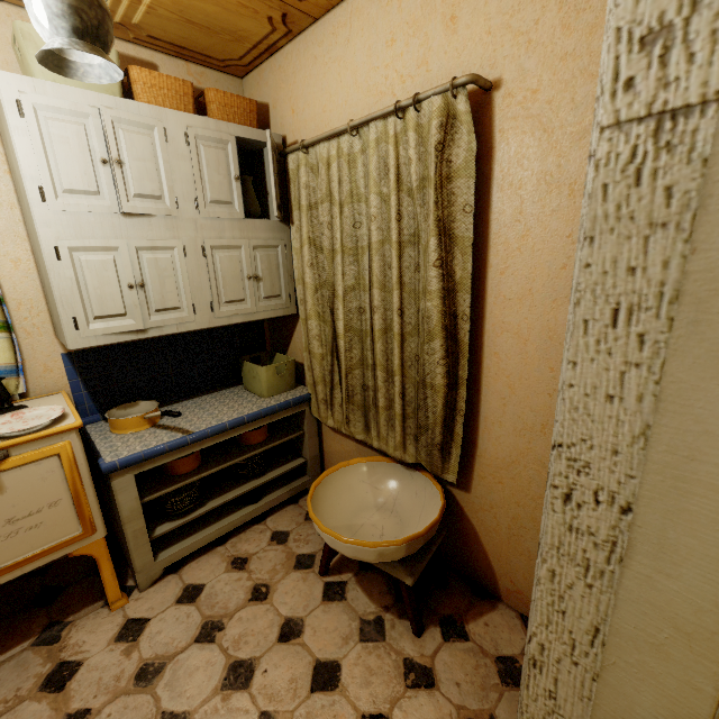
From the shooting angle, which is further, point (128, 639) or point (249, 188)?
point (249, 188)

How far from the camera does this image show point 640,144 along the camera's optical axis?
486 mm

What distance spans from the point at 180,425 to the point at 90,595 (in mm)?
1009

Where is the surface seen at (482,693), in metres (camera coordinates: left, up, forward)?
(-0.50, -1.37, 1.47)

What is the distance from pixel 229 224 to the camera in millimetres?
2107

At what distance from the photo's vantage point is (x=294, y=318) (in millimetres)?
2648

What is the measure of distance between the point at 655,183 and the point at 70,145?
209 cm

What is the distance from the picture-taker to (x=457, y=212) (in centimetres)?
144

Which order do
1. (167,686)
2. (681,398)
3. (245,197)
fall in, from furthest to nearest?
(245,197) > (167,686) > (681,398)

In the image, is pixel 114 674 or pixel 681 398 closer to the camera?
pixel 681 398

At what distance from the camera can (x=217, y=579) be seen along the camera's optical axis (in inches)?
80.4

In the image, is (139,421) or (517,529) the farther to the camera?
(139,421)

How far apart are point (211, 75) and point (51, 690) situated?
3367mm

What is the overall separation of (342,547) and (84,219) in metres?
1.89

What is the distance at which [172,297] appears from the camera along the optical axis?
1.95m

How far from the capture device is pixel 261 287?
2.32 metres

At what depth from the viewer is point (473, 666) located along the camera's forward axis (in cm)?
157

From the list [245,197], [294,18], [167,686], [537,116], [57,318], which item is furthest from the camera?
[245,197]

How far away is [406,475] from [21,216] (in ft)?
8.06

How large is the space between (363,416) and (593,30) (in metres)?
1.87

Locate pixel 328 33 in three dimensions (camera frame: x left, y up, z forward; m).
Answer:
(0.16, 1.68, 1.85)

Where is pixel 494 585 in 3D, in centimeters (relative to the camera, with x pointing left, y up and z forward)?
(-70, -118, 187)

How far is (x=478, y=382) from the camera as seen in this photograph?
5.51 feet
